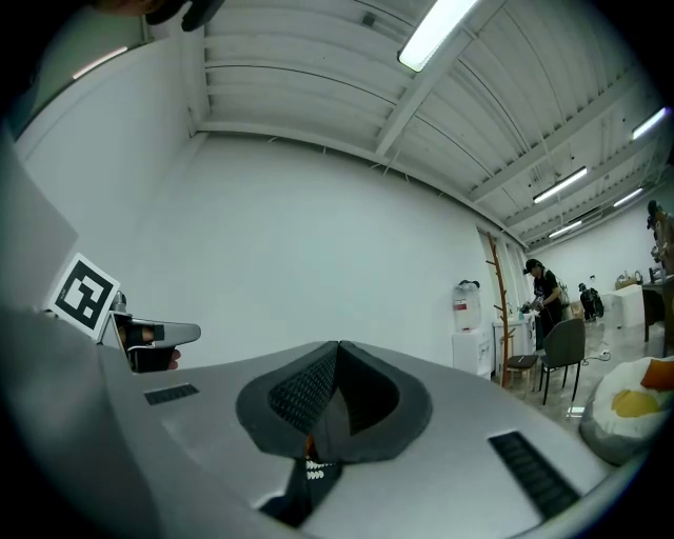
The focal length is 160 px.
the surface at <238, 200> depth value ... 114.2 cm
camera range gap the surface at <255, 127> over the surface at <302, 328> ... 20.5 cm
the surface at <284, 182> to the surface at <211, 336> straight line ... 136.4 cm
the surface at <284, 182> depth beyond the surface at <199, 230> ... 36.3 cm
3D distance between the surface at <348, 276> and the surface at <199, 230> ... 121.3 cm
